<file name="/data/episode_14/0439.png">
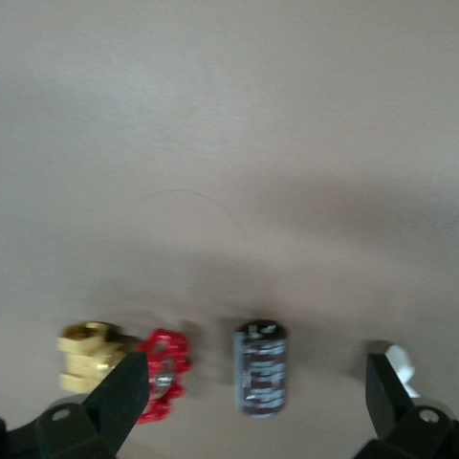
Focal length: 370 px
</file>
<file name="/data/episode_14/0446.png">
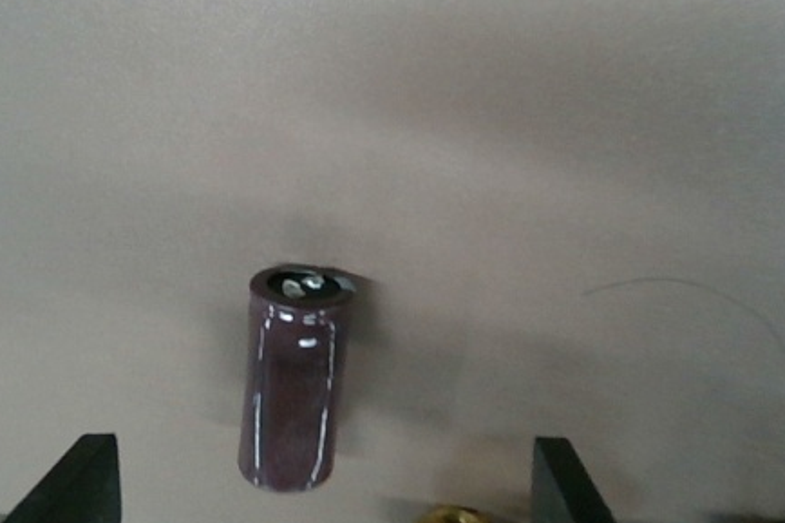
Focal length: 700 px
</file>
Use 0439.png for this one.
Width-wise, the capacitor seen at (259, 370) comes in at 0.029 metres.
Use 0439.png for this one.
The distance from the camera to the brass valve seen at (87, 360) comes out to 0.209 metres.
